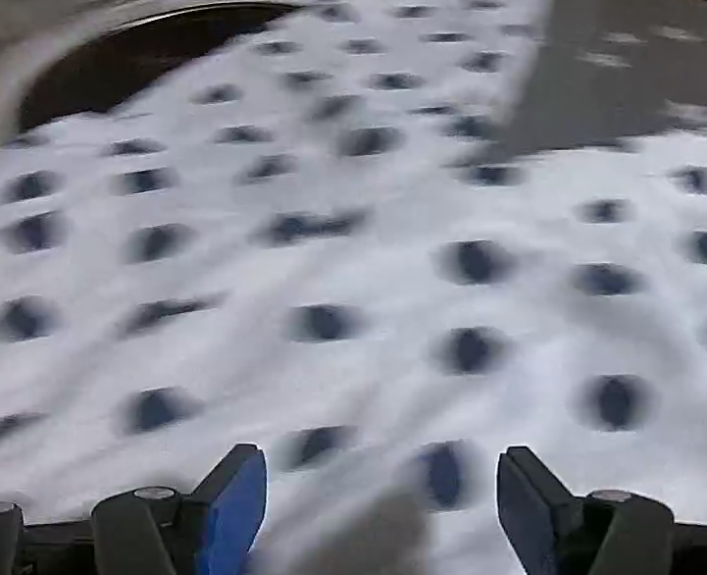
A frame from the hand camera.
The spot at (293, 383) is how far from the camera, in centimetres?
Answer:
22.4 centimetres
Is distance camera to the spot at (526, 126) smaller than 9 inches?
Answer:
No
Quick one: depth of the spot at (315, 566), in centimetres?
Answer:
18.5 centimetres
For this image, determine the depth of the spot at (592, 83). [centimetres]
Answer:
39.0 centimetres
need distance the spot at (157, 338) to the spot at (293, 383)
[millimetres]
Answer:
51 millimetres
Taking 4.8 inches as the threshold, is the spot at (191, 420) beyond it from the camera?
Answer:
Yes
